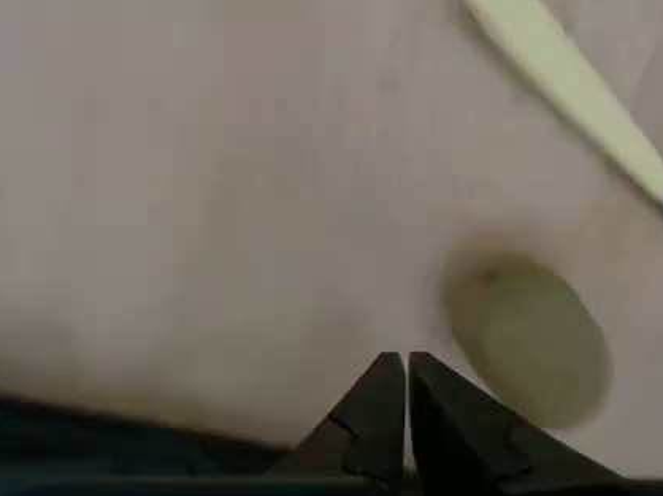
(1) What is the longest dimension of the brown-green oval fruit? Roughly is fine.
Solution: It's 7 centimeters long.
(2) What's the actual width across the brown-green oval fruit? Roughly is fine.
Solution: roughly 5 centimeters
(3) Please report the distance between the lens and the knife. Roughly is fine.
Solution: Estimated at 17 centimeters.
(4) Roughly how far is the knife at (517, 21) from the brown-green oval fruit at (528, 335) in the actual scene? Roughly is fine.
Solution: I get 11 centimeters.
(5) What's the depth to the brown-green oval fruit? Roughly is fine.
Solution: It's roughly 18 centimeters from the lens.
